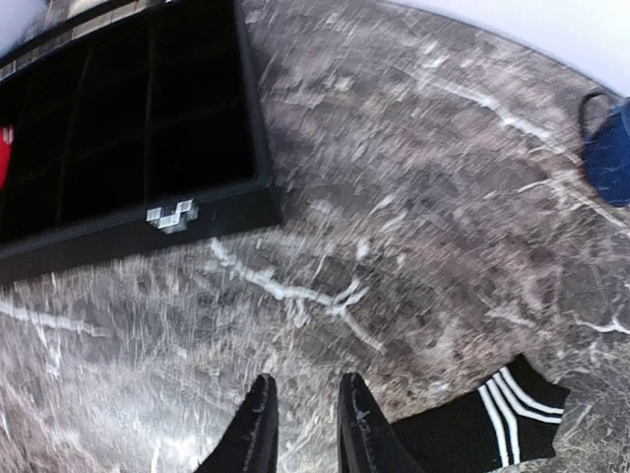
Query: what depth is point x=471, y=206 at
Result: About 26.3 cm
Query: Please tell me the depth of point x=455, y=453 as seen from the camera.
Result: About 20.3 cm
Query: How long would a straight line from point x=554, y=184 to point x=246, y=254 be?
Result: About 29.6 cm
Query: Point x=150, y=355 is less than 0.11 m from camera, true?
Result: Nope
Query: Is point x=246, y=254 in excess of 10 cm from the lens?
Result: Yep
